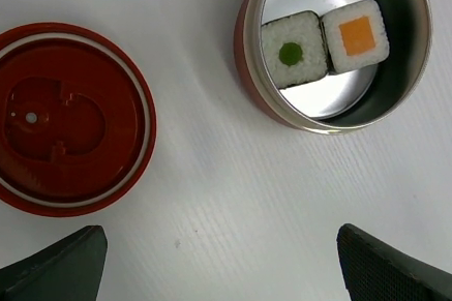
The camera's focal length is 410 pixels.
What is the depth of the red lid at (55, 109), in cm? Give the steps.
True size ≈ 11.8 cm
Endpoints: (55, 23), (55, 216)
Size in pixels = 216 - 23 = 193 px
Distance from the camera = focal length × true size / size in pixels = 410 × 11.8 / 193 = 25.1 cm
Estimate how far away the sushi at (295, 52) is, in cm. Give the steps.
True size ≈ 4.0 cm
Endpoints: (287, 16), (302, 83)
Size in pixels = √((302 - 287)² + (83 - 16)²) = 69 px
Distance from the camera = focal length × true size / size in pixels = 410 × 4.0 / 69 = 23.8 cm
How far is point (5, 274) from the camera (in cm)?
9.7
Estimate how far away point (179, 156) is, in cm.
27.7
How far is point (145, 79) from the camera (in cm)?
26.4
